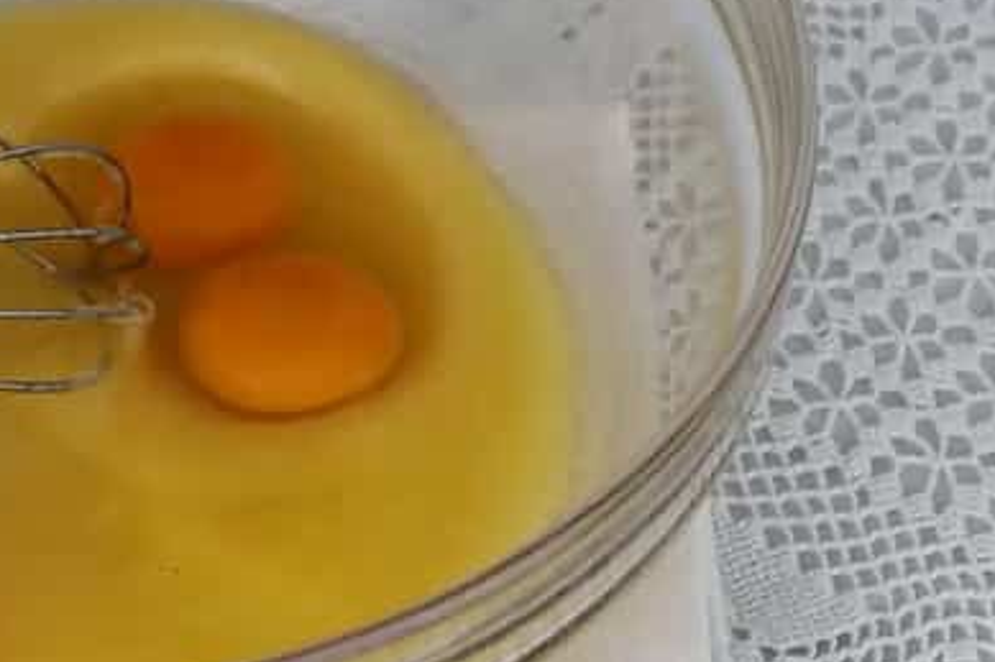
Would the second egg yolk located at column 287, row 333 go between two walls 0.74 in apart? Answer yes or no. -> No
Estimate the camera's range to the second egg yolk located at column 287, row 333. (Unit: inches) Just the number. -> 24.3
